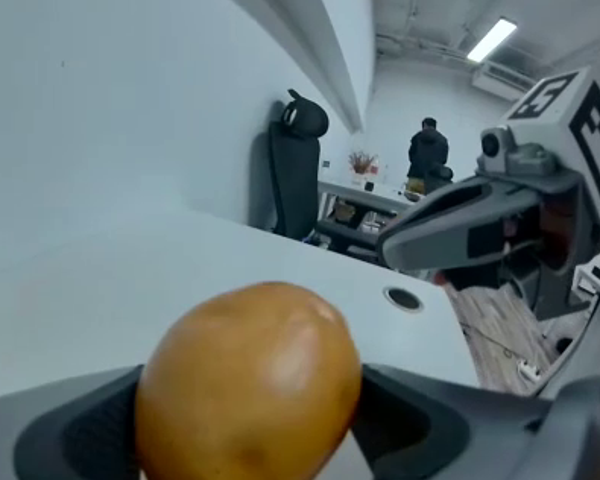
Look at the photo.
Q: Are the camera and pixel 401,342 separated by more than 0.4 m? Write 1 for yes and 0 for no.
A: 0
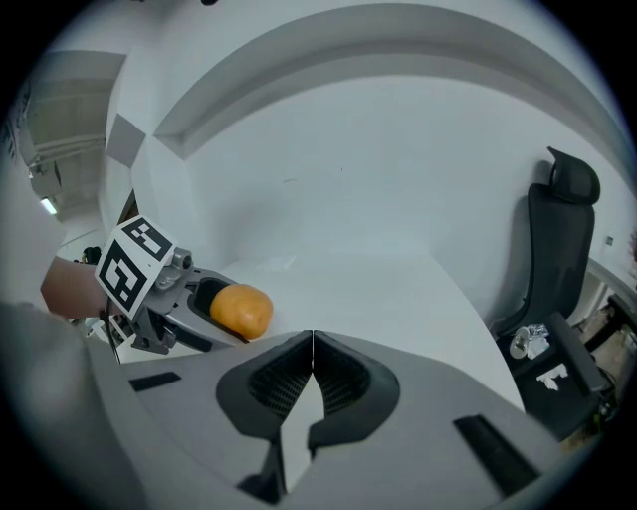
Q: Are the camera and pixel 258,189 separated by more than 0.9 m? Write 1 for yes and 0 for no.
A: 0
